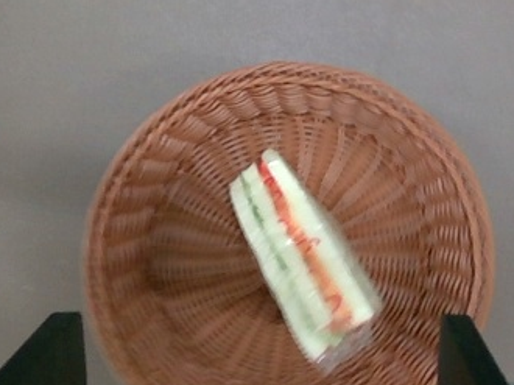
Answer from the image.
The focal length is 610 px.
| the basket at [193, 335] distance from fingertips | 0.336 metres |
